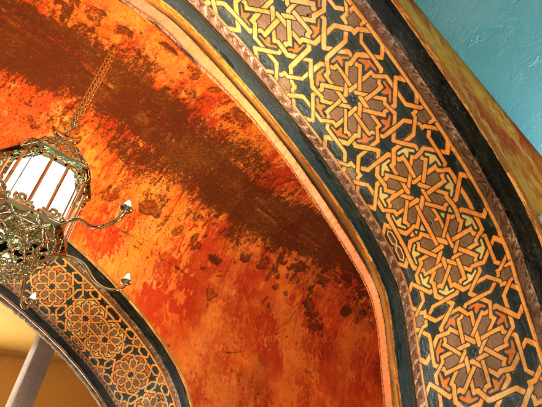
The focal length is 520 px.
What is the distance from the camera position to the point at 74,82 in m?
4.79

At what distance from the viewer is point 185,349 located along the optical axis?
4765mm

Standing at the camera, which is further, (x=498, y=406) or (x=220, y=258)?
(x=220, y=258)

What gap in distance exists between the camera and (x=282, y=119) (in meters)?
3.56

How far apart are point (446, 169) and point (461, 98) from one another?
1.38 feet

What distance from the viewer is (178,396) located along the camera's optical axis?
464cm

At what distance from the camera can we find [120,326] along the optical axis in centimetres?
490

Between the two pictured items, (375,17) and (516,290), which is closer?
(516,290)

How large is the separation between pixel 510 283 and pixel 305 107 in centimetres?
172

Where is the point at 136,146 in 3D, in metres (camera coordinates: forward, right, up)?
(5.07, -1.16, 0.49)

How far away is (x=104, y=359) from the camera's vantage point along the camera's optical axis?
5.13m

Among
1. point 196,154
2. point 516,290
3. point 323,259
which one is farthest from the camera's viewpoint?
point 323,259

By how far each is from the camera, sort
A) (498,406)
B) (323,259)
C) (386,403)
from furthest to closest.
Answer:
(323,259) > (386,403) > (498,406)

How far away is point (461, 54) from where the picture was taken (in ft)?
11.6

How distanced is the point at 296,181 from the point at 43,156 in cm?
265

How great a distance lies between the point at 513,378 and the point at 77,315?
3.99 metres

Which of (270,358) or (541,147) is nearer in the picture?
(541,147)

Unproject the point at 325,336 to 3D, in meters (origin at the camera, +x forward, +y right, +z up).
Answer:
(6.02, 0.64, -1.55)

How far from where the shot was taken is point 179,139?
16.8ft

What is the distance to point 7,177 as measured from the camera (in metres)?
3.07

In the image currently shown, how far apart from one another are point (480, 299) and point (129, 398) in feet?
11.8

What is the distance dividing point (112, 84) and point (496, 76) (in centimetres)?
312

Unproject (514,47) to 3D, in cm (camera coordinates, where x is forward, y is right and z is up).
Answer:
(345, 163, 109)
